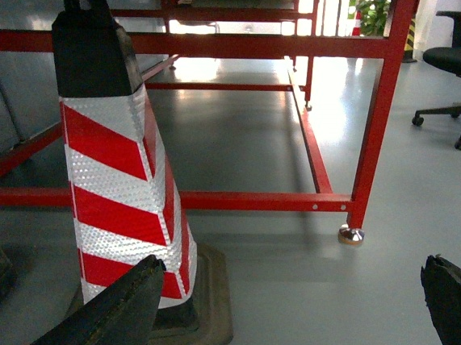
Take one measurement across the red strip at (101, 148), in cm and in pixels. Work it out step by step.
True span ≈ 5.4 cm
Edge pixels: (96, 160), (111, 130)
Span in pixels = √((111 - 96)² + (160 - 130)²) = 34 px
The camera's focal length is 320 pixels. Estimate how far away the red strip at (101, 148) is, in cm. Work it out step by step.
Depth = focal length × true span / span in pixels = 320 × 5.4 / 34 = 50.8 cm
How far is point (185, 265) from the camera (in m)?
0.673
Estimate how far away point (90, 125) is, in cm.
48.4
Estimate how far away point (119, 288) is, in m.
0.082
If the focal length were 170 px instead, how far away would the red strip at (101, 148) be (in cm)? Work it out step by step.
Depth = focal length × true span / span in pixels = 170 × 5.4 / 34 = 27.0 cm
